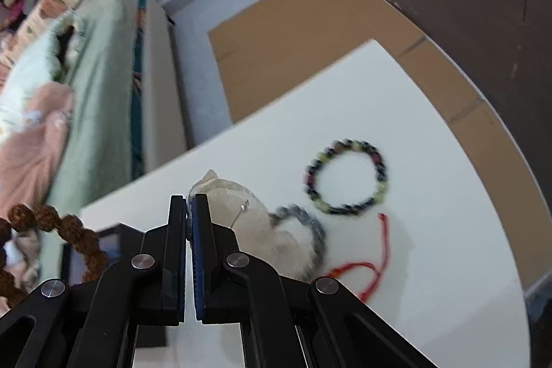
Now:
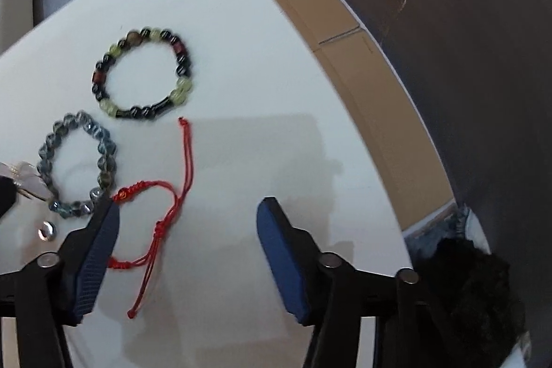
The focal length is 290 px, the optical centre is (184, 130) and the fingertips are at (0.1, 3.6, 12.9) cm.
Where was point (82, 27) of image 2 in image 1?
[284, 133]
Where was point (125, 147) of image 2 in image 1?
[333, 235]
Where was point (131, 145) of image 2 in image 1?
[339, 233]
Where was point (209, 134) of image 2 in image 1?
[401, 225]
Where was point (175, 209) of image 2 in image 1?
[375, 284]
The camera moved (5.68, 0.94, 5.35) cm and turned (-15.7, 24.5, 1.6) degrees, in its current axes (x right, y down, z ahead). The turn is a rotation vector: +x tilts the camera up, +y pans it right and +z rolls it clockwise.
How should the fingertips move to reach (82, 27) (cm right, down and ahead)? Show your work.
In image 1: (284, 133)
Lens distortion: too large to triangulate
Estimated depth ≈ 20.2 cm
Right of the camera ≈ -7.8 cm
Down from the camera ≈ -7.9 cm
Offset = (right, down, depth) − fingertips = (-7.8, -7.9, 20.2) − (0.1, 3.6, 12.9) = (-7.9, -11.5, 7.3) cm
Is that point where the fingertips would close? no
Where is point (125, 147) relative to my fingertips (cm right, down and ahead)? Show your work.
In image 1: (333, 235)
Lens distortion: too large to triangulate
Estimated depth ≈ 16.5 cm
Right of the camera = (x − centre x) × depth / focal length = (125 − 184) × 16.5 / 290 = -3.4 cm
Down from the camera = (y − centre y) × depth / focal length = (147 − 130) × 16.5 / 290 = 1.0 cm
Offset = (right, down, depth) − fingertips = (-3.4, 1.0, 16.5) − (0.1, 3.6, 12.9) = (-3.5, -2.6, 3.6) cm
Is that point where the fingertips would close? no
